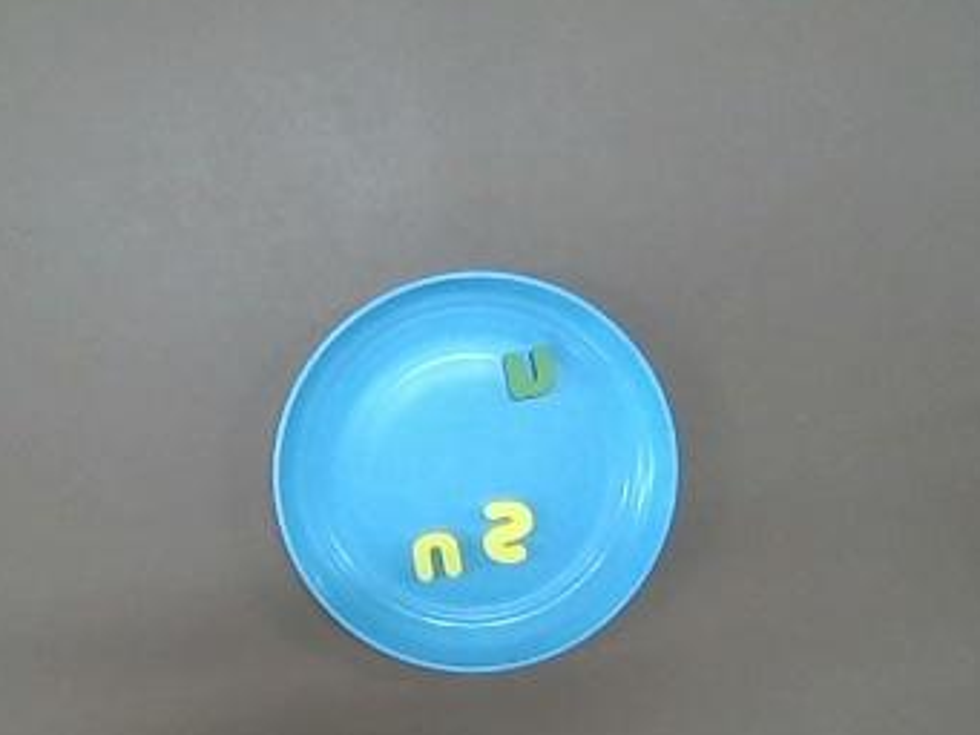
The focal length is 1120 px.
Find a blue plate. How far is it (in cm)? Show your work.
Pixel: (478, 449)
Endpoints: (274, 472), (676, 472)
Span in pixels = 676 − 274 = 402 px
True span ≈ 19.7 cm
Distance = focal length × true span / span in pixels = 1120 × 19.7 / 402 = 54.9 cm
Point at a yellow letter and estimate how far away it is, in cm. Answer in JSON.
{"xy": [504, 544], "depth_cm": 56.2}
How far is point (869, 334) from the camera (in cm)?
56.2
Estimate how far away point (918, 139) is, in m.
0.549
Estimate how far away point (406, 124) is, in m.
0.544
